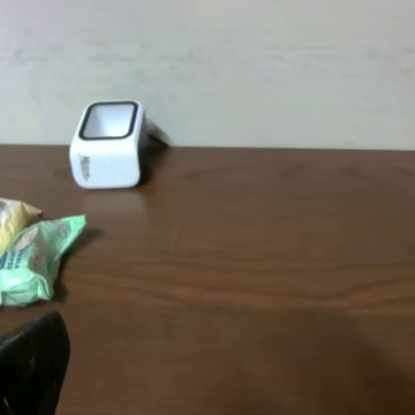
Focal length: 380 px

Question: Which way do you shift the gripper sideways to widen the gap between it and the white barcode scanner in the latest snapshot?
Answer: Right.

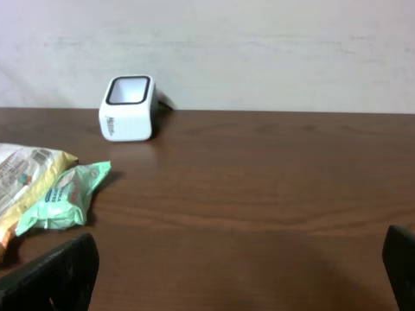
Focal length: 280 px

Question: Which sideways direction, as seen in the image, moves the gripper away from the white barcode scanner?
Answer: Right.

